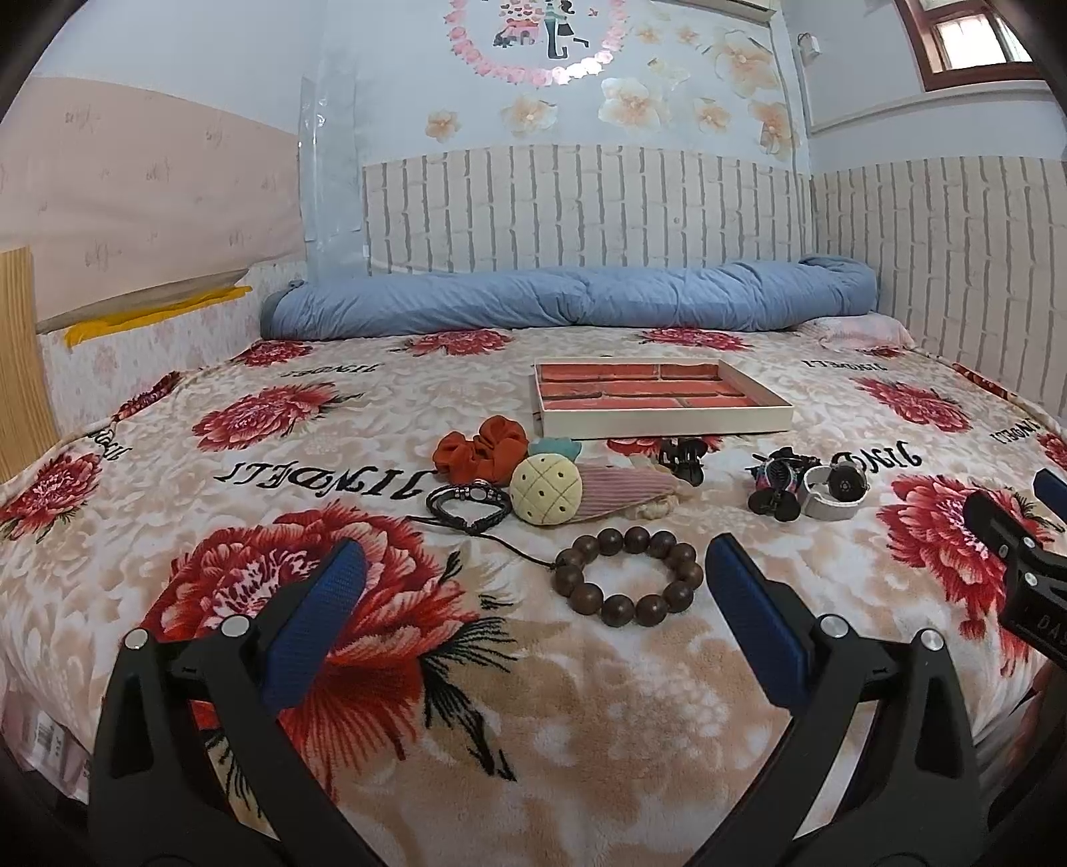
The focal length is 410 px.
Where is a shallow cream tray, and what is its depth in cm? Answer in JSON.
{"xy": [667, 422], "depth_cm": 45.2}
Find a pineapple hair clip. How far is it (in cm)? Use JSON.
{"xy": [549, 491], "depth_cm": 30.4}
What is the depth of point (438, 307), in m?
1.06
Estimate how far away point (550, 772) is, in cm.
12.9
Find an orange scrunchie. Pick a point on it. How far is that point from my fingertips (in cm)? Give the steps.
Where the fingertips would meet: pixel (532, 532), depth ~ 13.1 cm
Orange scrunchie: pixel (479, 449), depth ~ 39.4 cm
Forward = object depth - fingertip depth = 39.4 - 13.1 = 26.3 cm
Right of the fingertips ~ -5.2 cm
Down from the fingertips ~ -1.2 cm
Straight-line distance = sqrt(forward**2 + right**2 + down**2) = sqrt(26.3**2 + (-5.2)**2 + (-1.2)**2) = 26.8 cm
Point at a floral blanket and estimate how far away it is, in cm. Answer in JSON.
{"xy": [401, 667], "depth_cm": 18.1}
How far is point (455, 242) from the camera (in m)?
1.39
